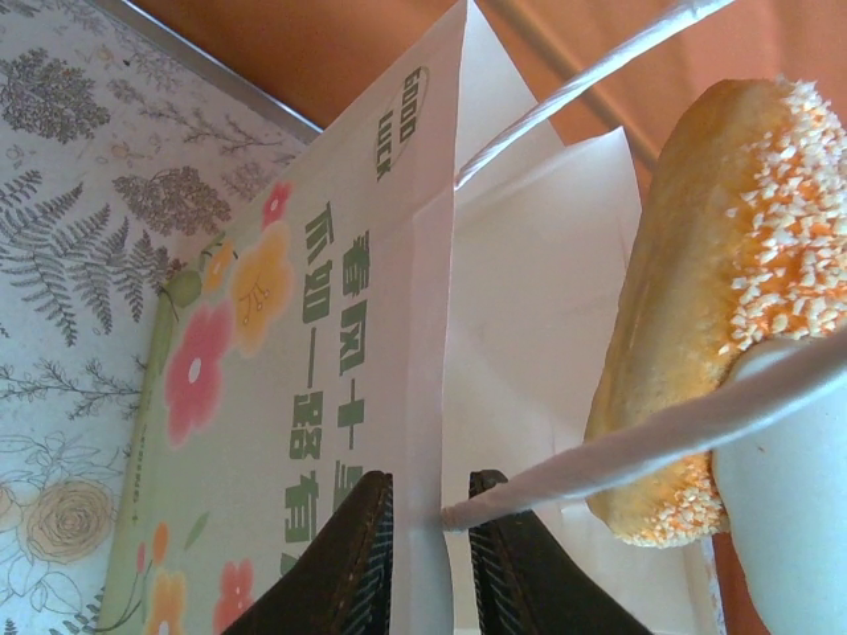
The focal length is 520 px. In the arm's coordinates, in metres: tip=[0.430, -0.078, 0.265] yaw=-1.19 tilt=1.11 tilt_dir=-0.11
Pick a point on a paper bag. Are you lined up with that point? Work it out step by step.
Paper bag: at (295, 376)
Going straight down, the gripper lands at: (433, 494)
Offset right in the image ≈ 0.009 m (measured in the arm's xy plane; from this camera angle, the point appears left of the landing spot)
Offset up in the image ≈ 0.045 m
Image right, in the arm's axes = (cos(yaw), sin(yaw)) = (cos(-1.19), sin(-1.19)) = (0.372, -0.928)
Image up, in the arm's axes = (-sin(yaw), cos(yaw)) = (0.928, 0.372)
Move = offset right * image right + offset up * image up = 0.009 * (0.372, -0.928) + 0.045 * (0.928, 0.372) = (0.045, 0.008) m
Goal = tip + move = (0.430, -0.078) + (0.045, 0.008) = (0.475, -0.070) m
Length of the move = sqrt(0.045^2 + 0.008^2) = 0.046 m
Lined up (within 0.02 m)? 0.046 >= 0.02, so no
